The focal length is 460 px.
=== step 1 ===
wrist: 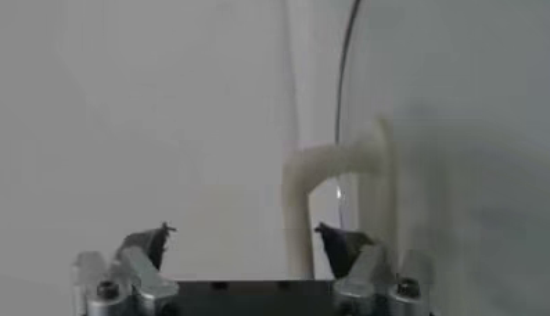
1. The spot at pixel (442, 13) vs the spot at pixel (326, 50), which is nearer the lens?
The spot at pixel (442, 13)
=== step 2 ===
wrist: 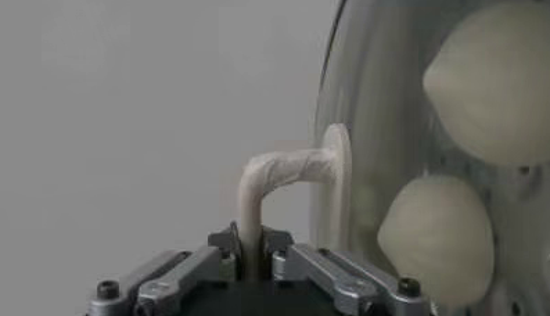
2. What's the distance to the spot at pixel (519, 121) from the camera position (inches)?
8.1 inches
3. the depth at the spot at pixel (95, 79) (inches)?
18.6 inches
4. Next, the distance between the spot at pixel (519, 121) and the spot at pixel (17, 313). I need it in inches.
18.9 inches
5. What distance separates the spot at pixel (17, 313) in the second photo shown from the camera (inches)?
17.8 inches
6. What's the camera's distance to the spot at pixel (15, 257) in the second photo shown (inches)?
17.9 inches
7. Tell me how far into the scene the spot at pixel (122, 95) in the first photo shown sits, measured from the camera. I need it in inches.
18.8 inches
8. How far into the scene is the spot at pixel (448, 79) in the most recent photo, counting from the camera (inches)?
8.6 inches
